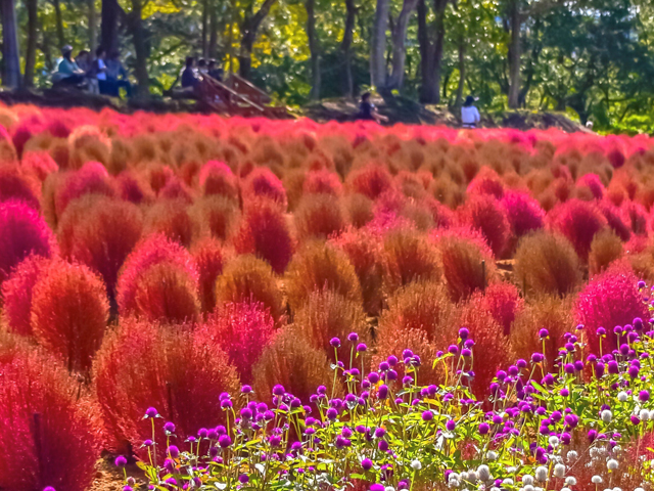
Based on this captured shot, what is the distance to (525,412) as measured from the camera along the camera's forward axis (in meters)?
3.18

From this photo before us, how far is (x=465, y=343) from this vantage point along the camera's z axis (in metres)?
3.56

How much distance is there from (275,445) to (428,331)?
1.46 m

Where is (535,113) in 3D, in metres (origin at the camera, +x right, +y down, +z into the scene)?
(7.05, -4.46, 32.69)

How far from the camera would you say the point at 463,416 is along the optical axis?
2981 millimetres

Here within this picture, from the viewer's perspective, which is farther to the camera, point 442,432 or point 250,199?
point 250,199

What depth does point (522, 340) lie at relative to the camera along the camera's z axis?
422 centimetres

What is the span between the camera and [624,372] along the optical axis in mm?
3530

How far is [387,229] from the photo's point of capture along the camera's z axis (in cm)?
583

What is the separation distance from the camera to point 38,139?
392 inches

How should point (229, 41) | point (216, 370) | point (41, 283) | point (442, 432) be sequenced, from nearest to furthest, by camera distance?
1. point (442, 432)
2. point (216, 370)
3. point (41, 283)
4. point (229, 41)

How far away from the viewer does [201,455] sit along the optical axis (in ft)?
10.8

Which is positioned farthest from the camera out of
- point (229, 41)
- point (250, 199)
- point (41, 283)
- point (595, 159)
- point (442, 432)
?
point (229, 41)

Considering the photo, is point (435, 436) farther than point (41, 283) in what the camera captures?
No

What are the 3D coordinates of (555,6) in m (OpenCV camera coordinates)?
(9.43, -9.83, 40.14)

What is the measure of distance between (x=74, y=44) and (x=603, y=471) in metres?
46.8

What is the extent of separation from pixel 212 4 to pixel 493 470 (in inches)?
1488

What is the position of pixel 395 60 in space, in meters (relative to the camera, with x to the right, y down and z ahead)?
(2.09, -5.54, 29.45)

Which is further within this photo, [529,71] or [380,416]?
[529,71]

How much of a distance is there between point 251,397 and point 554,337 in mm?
1538

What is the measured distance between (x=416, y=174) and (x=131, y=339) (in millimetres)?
5833

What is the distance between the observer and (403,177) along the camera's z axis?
8685 millimetres

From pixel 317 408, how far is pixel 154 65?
48.3m
